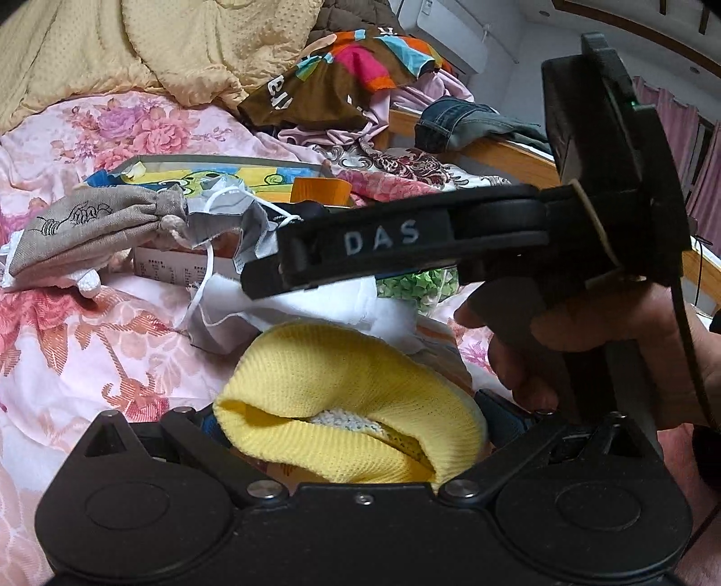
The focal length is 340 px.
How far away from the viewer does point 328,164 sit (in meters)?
0.602

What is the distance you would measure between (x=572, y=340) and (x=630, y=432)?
36 millimetres

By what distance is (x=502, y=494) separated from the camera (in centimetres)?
5.5

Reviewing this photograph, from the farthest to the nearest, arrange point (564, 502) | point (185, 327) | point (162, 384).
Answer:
point (185, 327) → point (162, 384) → point (564, 502)

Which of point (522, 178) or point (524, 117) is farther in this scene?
point (524, 117)

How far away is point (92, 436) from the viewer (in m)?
0.068

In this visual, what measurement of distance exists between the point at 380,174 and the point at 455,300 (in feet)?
0.982

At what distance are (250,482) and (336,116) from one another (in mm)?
756

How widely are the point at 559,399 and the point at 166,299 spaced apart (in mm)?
248

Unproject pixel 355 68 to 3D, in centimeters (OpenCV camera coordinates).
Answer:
(-2.1, -57.4, 64.8)

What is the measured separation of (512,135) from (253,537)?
72.0 cm

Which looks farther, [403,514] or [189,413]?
[189,413]

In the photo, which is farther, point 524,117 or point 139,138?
point 524,117

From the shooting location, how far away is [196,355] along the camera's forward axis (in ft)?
0.592

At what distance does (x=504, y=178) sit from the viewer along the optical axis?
0.578 metres

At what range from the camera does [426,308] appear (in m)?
0.302

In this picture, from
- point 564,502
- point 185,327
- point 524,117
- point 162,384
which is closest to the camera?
point 564,502

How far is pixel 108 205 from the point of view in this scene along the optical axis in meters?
0.181

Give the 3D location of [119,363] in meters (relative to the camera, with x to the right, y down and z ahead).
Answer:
(-0.141, 0.029, 0.154)

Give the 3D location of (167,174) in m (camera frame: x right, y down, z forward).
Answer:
(-0.341, -0.237, 0.477)

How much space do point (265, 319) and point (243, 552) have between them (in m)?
0.135

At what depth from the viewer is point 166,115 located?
591 millimetres

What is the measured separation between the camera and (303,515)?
0.174ft
